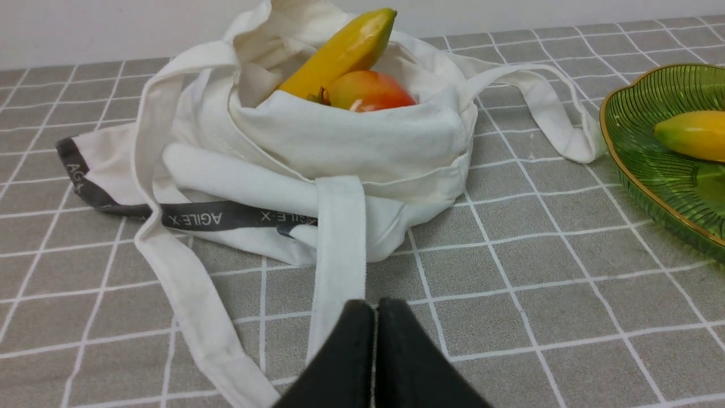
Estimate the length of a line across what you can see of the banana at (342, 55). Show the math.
Real span ≈ 3.0 cm
Endpoints: (328, 40), (356, 70)
Span in the image = √((356 − 328)² + (70 − 40)²) = 41 px
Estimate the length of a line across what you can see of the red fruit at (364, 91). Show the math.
Real span ≈ 5.9 cm
Endpoints: (320, 91), (406, 91)
Span in the image = 406 − 320 = 86 px
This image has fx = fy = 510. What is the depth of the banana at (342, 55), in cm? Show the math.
Distance = focal length × real span ÷ span in the image = 510 × 3.0 ÷ 41 = 37.3 cm
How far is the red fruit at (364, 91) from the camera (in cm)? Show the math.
Distance = focal length × real span ÷ span in the image = 510 × 5.9 ÷ 86 = 35.0 cm
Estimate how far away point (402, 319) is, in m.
0.103
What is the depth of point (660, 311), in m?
0.289
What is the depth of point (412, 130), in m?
0.310
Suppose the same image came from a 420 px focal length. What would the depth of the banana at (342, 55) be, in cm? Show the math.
Distance = focal length × real span ÷ span in the image = 420 × 3.0 ÷ 41 = 30.7 cm
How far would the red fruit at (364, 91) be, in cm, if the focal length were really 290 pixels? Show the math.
Distance = focal length × real span ÷ span in the image = 290 × 5.9 ÷ 86 = 19.9 cm
